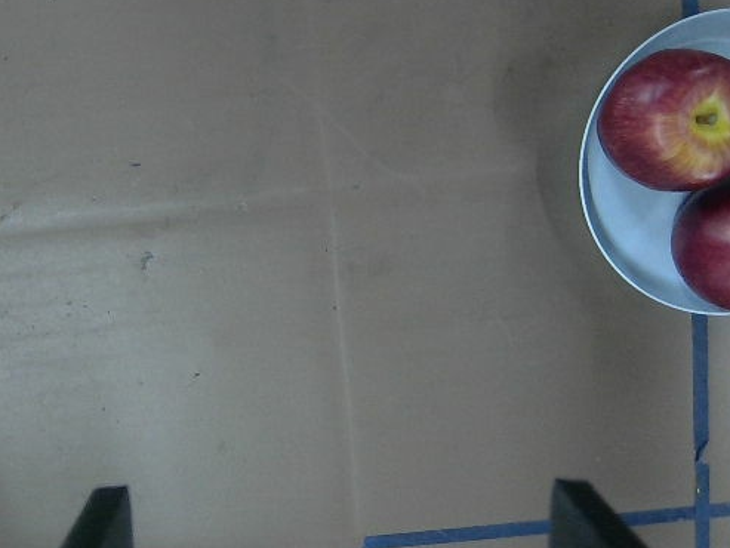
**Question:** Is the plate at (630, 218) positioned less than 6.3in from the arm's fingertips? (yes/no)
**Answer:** No

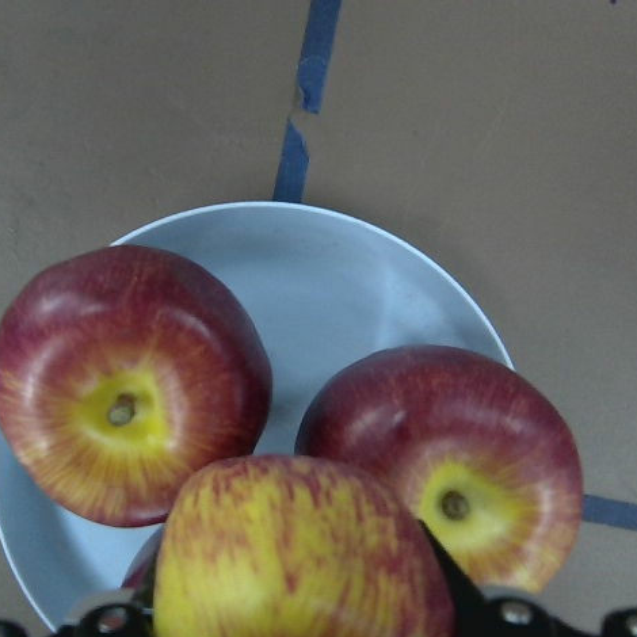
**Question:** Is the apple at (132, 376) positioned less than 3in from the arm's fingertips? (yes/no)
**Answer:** Yes

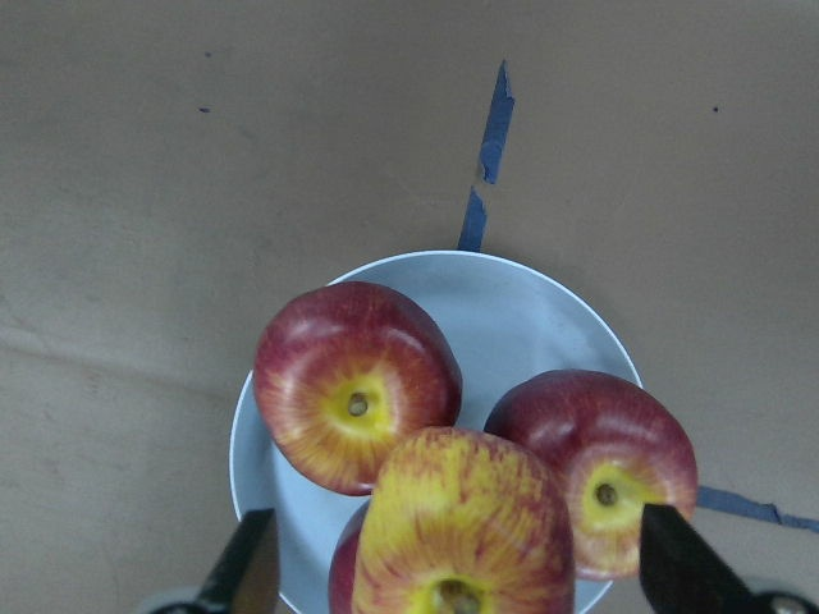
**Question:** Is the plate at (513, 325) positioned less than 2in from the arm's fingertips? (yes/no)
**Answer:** No

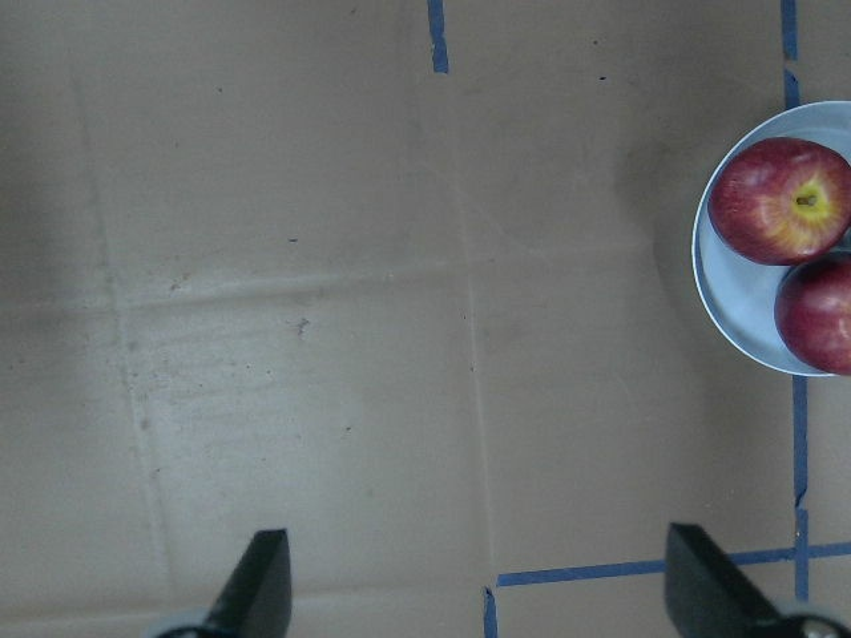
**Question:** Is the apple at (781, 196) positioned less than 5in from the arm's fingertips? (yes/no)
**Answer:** No

